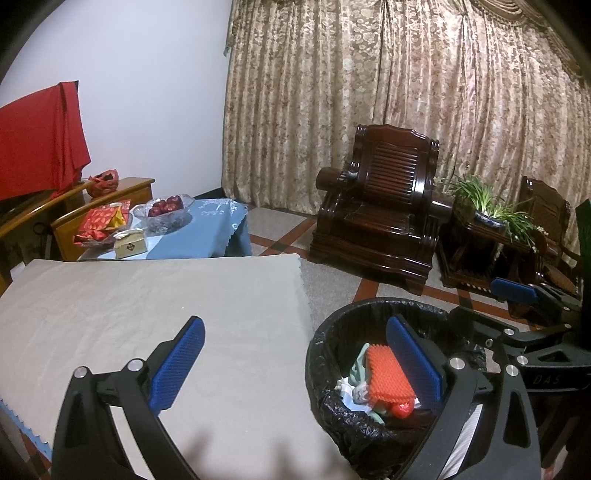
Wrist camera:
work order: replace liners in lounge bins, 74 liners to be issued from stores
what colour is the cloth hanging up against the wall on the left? red
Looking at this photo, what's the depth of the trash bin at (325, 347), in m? 0.4 m
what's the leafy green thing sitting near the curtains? it's a houseplant with long, thin leaves.
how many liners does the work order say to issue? 74 liners
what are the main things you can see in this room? wooden chairs, curtains, cloth-covered tables, a plant, a trash bin, gripper arms
